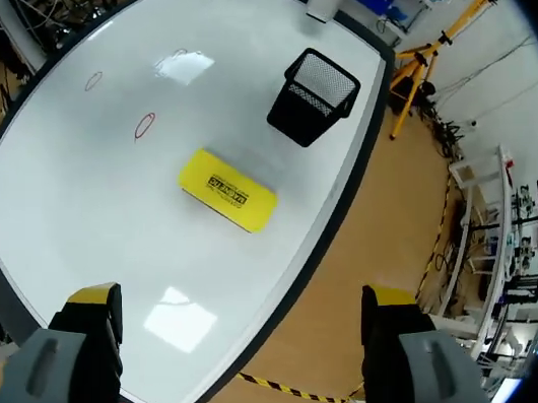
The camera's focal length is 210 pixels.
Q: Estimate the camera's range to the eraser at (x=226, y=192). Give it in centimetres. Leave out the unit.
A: 23.2
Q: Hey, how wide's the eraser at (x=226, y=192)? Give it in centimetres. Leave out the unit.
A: 5.1
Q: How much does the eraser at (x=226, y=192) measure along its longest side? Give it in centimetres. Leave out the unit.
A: 11.1
